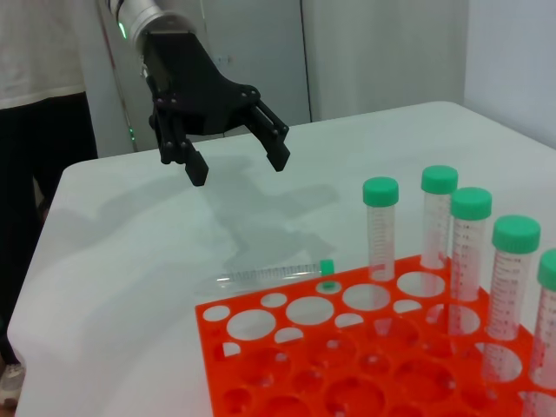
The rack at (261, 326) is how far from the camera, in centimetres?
approximately 39.8 cm
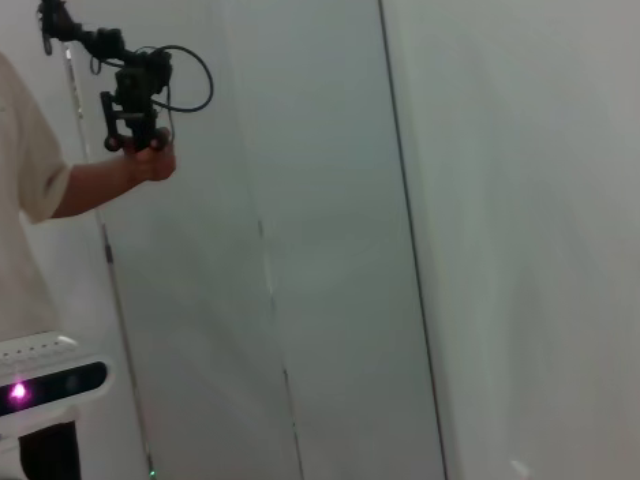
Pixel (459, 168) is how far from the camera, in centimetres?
approximately 148.3 cm
